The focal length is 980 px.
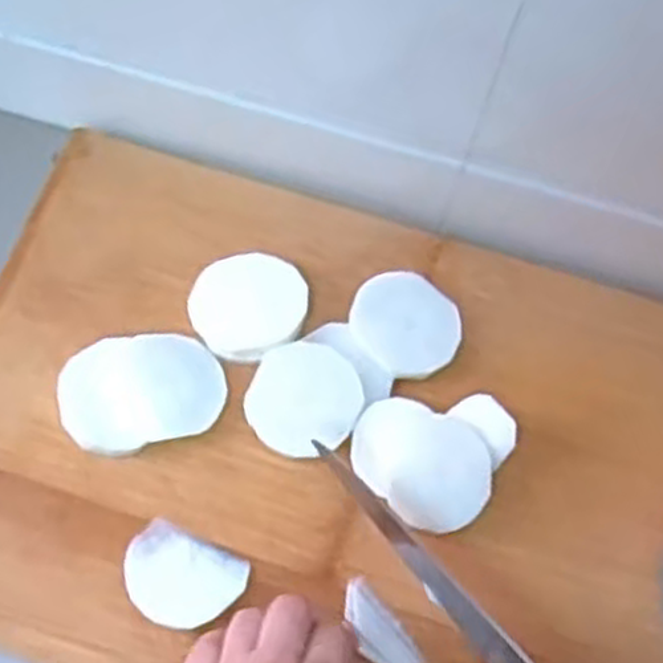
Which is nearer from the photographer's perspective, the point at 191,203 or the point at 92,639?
the point at 92,639

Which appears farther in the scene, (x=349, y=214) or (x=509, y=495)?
(x=349, y=214)

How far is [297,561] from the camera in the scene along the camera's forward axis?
53.5 cm

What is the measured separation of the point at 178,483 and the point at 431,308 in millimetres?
181

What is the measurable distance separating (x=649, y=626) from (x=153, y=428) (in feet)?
0.95

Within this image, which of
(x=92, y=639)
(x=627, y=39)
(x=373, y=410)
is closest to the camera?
(x=92, y=639)

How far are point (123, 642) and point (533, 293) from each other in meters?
0.32

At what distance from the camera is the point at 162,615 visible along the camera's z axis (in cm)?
51.4

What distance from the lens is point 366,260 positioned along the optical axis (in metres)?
0.61

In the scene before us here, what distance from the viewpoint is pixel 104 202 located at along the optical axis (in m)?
0.61

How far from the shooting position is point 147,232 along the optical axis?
0.61 meters

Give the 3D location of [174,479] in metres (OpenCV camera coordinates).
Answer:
(-0.089, 0.084, 0.550)

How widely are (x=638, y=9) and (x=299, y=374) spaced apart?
0.40 metres

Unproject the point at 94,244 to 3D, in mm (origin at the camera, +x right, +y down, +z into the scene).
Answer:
(-147, -54, 605)

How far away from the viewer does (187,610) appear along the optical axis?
517mm

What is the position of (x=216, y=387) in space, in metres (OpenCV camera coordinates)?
(-0.067, 0.033, 0.565)

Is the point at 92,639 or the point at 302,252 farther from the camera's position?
the point at 302,252

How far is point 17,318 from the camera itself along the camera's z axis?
58.5cm

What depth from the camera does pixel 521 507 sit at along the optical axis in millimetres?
549

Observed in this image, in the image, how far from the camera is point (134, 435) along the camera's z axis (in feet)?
1.79

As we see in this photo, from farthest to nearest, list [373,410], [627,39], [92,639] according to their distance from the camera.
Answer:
[627,39] > [373,410] > [92,639]

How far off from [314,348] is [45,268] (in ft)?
0.58
